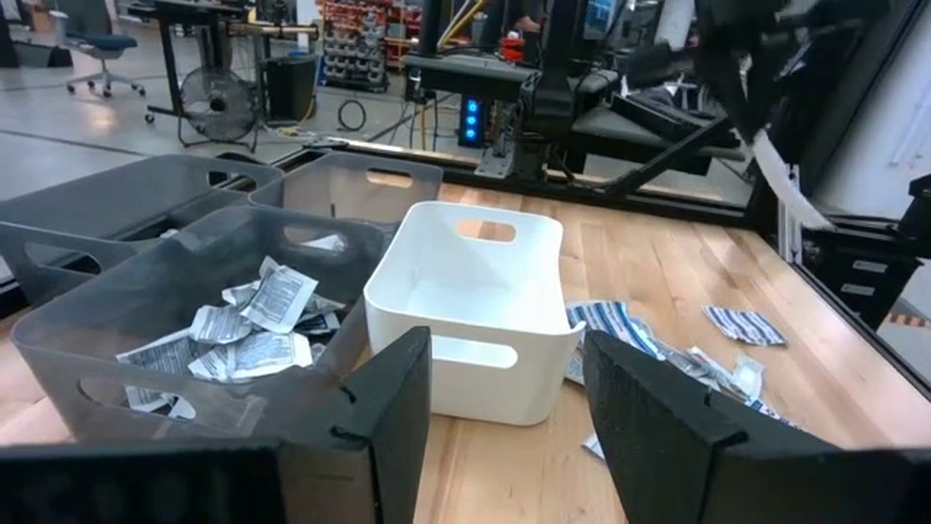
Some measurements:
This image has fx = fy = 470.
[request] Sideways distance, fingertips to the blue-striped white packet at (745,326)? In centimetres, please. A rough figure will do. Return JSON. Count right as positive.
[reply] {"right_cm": 26}
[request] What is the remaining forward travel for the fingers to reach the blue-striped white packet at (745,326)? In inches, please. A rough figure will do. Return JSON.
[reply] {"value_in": 13}
